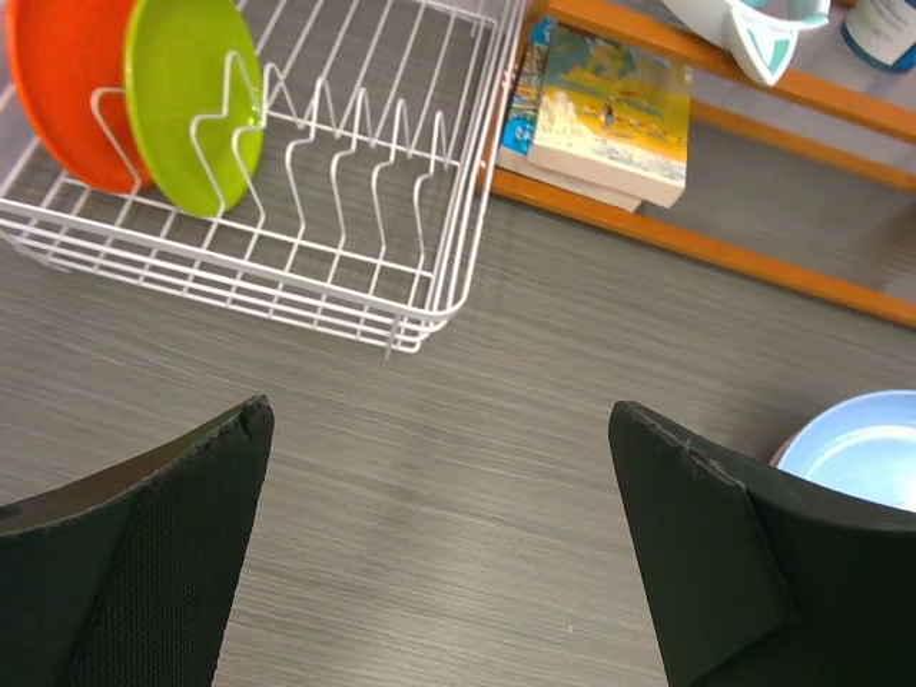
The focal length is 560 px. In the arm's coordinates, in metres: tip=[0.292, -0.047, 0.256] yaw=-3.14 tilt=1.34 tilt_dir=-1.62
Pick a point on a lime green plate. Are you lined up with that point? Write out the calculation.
Lime green plate: at (179, 39)
Where the gripper would land if lowered vertically: (376, 535)
Offset right in the image: about -0.148 m
Offset up in the image: about 0.277 m
Image right, in the arm's axes = (cos(yaw), sin(yaw)) = (cos(-3.14), sin(-3.14)) = (-1.000, -0.002)
Image up, in the arm's axes = (-sin(yaw), cos(yaw)) = (0.002, -1.000)
Move = offset right * image right + offset up * image up = -0.148 * (-1.000, -0.002) + 0.277 * (0.002, -1.000) = (0.149, -0.277) m
Goal = tip + move = (0.292, -0.047) + (0.149, -0.277) = (0.441, -0.324) m
Distance to move = sqrt(0.149^2 + (-0.277)^2) = 0.315 m
Lined up (within 0.02 m)? 0.315 >= 0.02, so no
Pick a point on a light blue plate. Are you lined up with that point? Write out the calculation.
Light blue plate: at (856, 450)
Where the gripper would land if lowered vertically: (376, 535)
Offset right in the image: about 0.361 m
Offset up in the image: about 0.064 m
Image right, in the arm's axes = (cos(yaw), sin(yaw)) = (cos(-3.14), sin(-3.14)) = (-1.000, -0.002)
Image up, in the arm's axes = (-sin(yaw), cos(yaw)) = (0.002, -1.000)
Move = offset right * image right + offset up * image up = 0.361 * (-1.000, -0.002) + 0.064 * (0.002, -1.000) = (-0.361, -0.065) m
Goal = tip + move = (0.292, -0.047) + (-0.361, -0.065) = (-0.069, -0.112) m
Distance to move = sqrt((-0.361)^2 + (-0.065)^2) = 0.367 m
Lined up (within 0.02 m)? 0.367 >= 0.02, so no
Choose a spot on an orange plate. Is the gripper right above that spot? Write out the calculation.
Orange plate: at (65, 43)
Where the gripper would land if lowered vertically: (376, 535)
Offset right in the image: about -0.210 m
Offset up in the image: about 0.262 m
Image right, in the arm's axes = (cos(yaw), sin(yaw)) = (cos(-3.14), sin(-3.14)) = (-1.000, -0.002)
Image up, in the arm's axes = (-sin(yaw), cos(yaw)) = (0.002, -1.000)
Move = offset right * image right + offset up * image up = -0.210 * (-1.000, -0.002) + 0.262 * (0.002, -1.000) = (0.211, -0.262) m
Goal = tip + move = (0.292, -0.047) + (0.211, -0.262) = (0.503, -0.309) m
Distance to move = sqrt(0.211^2 + (-0.262)^2) = 0.336 m
Lined up (within 0.02 m)? 0.336 >= 0.02, so no
